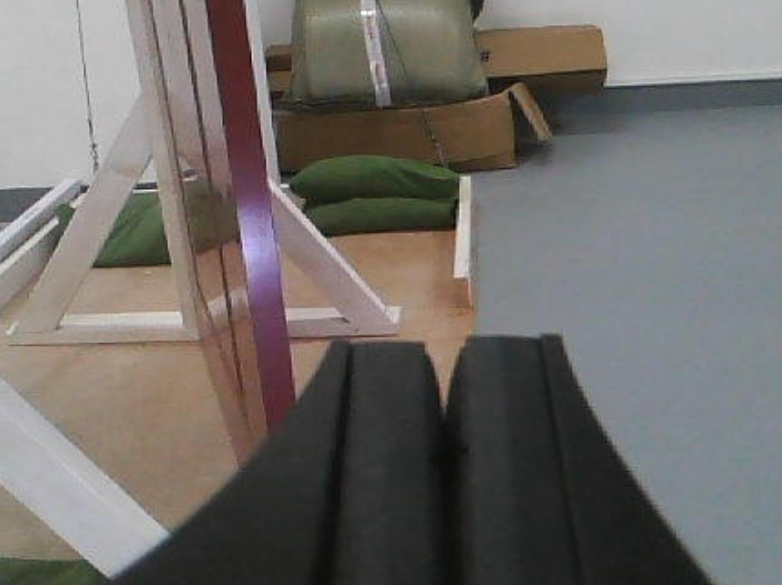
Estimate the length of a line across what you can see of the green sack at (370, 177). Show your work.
Real span ≈ 45.1 cm
Opposite edges: (290, 180), (458, 175)
Span in the image = √((458 − 290)² + (180 − 175)²) = 168 px
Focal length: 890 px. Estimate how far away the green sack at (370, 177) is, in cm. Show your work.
Depth = focal length × real span ÷ span in the image = 890 × 45.1 ÷ 168 = 238.9 cm
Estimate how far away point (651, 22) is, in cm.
326.3
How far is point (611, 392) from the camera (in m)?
1.699
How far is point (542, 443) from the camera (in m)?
0.092
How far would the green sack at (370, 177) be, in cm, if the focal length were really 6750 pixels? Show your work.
Depth = focal length × real span ÷ span in the image = 6750 × 45.1 ÷ 168 = 1812.1 cm
